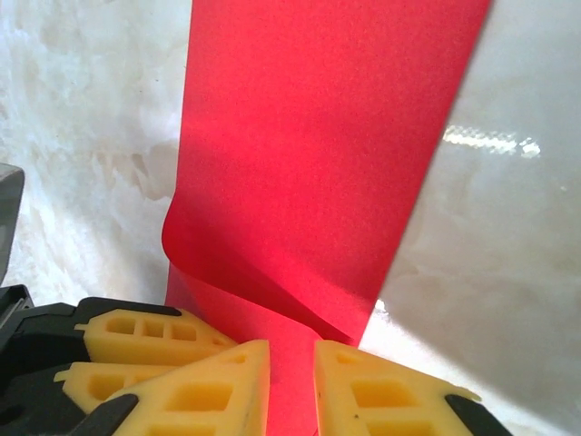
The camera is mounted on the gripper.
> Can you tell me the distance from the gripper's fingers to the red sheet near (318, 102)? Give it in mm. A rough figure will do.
70 millimeters
